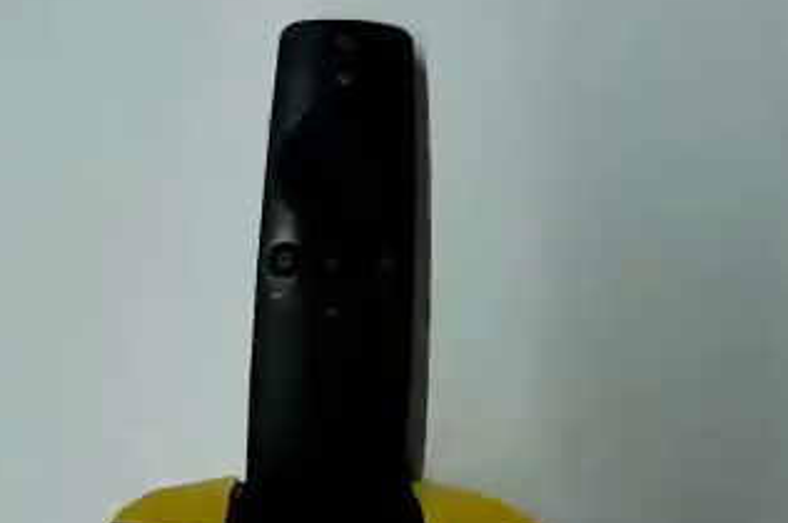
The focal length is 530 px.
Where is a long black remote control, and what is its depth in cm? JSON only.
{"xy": [327, 491], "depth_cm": 10.1}
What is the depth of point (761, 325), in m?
0.104
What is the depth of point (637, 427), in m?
0.109
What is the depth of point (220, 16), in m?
0.165
